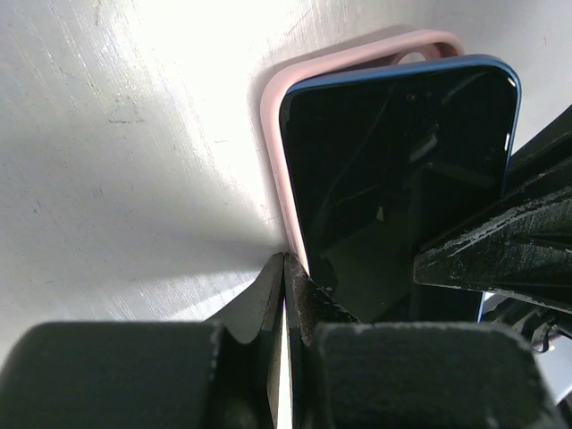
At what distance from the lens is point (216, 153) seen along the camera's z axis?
11.1 centimetres

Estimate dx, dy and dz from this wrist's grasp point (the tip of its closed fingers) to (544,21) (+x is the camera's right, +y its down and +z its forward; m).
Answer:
(0.121, -0.109, 0.012)

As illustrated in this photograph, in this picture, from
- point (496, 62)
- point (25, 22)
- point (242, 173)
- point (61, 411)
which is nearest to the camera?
point (61, 411)

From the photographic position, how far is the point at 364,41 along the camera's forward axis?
119 millimetres

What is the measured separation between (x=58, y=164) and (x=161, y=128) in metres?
0.028

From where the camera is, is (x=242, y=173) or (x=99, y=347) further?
(x=242, y=173)

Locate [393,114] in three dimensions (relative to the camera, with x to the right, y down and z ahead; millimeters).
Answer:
(32, -31, 104)

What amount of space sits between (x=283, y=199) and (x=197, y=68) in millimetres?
49

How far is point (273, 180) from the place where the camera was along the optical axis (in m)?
0.127

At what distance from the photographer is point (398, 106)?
0.103m

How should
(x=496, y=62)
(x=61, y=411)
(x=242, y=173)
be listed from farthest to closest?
1. (x=242, y=173)
2. (x=496, y=62)
3. (x=61, y=411)

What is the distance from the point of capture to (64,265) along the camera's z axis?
0.104m

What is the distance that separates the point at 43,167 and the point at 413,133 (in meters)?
0.104

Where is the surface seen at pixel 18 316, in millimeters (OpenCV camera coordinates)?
(-81, 29, 104)

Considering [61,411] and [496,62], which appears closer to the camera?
[61,411]

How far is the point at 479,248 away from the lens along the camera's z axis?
11.2cm

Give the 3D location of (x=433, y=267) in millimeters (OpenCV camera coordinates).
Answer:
(52, 17, 123)

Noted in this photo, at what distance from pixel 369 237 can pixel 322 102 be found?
0.178 feet

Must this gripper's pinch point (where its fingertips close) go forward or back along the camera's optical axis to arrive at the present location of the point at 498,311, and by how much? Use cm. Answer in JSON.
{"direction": "forward", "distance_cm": 17.3}

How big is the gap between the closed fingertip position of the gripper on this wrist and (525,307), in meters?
0.298

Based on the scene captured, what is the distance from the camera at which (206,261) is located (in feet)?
0.423

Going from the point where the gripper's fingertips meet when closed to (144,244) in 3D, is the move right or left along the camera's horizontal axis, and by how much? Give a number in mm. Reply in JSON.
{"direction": "left", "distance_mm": 45}

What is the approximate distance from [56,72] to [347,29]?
8.5cm

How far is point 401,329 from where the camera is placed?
0.110 ft

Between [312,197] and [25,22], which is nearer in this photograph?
[25,22]

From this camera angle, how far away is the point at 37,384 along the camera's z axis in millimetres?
30

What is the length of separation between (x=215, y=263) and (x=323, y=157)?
0.056m
